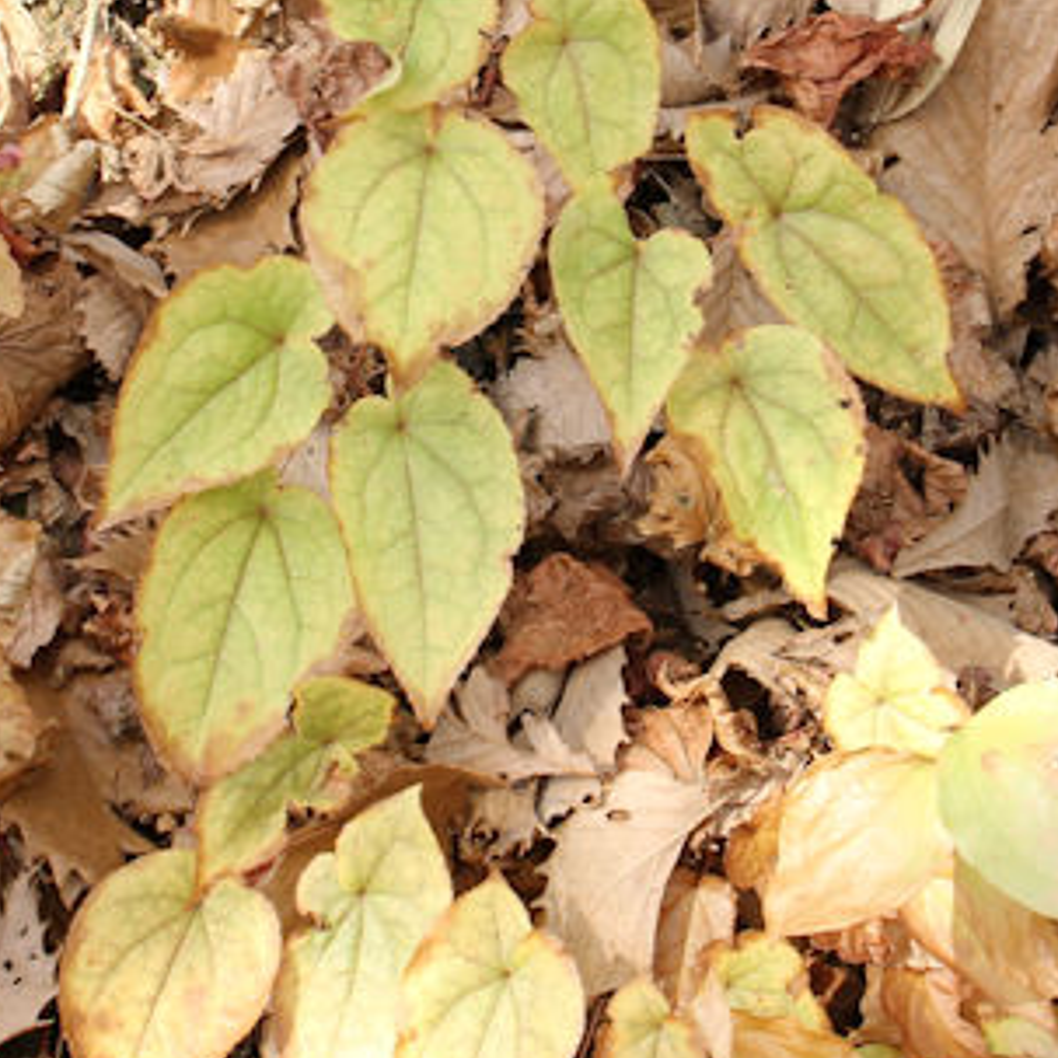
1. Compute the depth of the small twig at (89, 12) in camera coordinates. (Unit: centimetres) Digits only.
45.7
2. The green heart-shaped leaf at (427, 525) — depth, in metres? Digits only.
0.353
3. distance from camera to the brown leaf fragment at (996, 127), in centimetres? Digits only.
43.1
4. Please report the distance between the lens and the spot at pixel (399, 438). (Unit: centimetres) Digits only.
35.9
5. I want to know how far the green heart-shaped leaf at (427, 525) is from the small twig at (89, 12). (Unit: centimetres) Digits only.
16.4
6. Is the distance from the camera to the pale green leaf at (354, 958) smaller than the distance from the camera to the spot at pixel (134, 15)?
Yes
